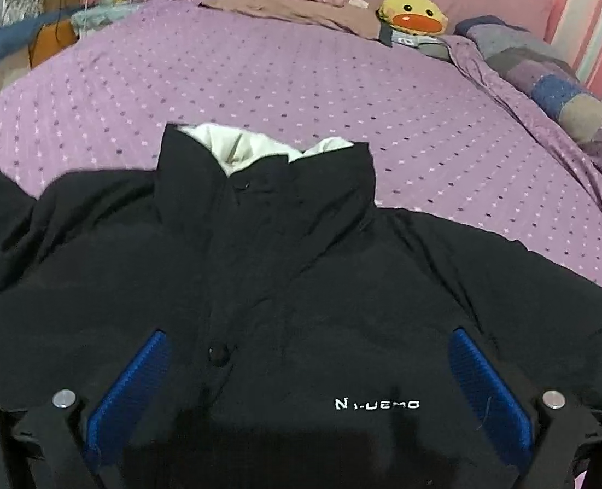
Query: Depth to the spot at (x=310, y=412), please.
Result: roughly 7.1 inches
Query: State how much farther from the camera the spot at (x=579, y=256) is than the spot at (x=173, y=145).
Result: roughly 5.4 inches
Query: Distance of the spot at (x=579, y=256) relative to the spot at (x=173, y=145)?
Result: roughly 24.4 inches
